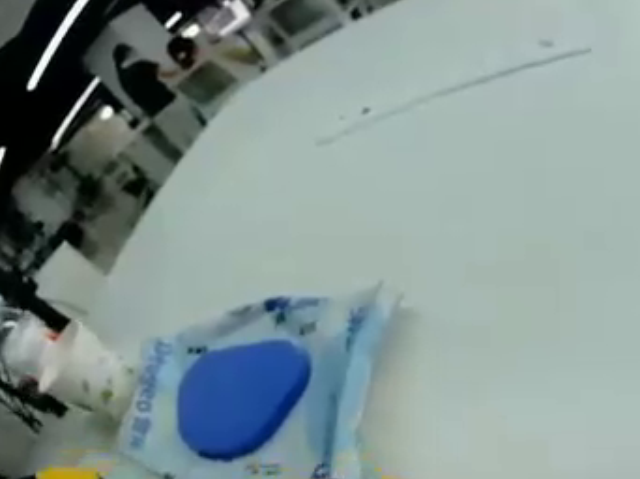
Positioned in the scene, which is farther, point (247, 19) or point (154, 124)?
point (154, 124)

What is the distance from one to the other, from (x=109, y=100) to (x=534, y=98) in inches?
189.52

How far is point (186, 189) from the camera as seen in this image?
25.33 inches

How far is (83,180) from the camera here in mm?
4105

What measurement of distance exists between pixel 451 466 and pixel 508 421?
0.093 ft

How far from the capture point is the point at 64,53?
140.35 inches

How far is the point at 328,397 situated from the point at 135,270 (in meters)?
0.46

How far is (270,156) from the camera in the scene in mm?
484

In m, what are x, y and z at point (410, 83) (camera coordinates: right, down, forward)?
(0.094, -0.170, 0.396)

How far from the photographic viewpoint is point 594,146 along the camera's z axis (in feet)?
0.63

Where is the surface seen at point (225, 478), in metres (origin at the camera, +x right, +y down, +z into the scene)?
(-0.052, 0.123, 0.177)

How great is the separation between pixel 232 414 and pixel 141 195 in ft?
14.28

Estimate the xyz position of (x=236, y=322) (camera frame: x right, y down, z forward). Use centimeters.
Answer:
(-5.8, 5.7, 26.6)

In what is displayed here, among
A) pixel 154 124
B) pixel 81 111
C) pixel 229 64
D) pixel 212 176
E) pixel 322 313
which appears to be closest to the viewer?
pixel 322 313

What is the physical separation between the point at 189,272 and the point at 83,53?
469.4cm

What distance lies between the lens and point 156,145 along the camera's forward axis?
3419 millimetres

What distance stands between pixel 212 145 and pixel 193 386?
605 mm

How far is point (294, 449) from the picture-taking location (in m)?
0.17

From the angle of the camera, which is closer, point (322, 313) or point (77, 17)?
point (322, 313)

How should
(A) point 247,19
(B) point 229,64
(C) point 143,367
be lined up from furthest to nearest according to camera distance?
(A) point 247,19
(B) point 229,64
(C) point 143,367

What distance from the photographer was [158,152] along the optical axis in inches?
136.80

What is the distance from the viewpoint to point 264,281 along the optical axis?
0.30 metres

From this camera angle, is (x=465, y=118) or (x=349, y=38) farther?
(x=349, y=38)
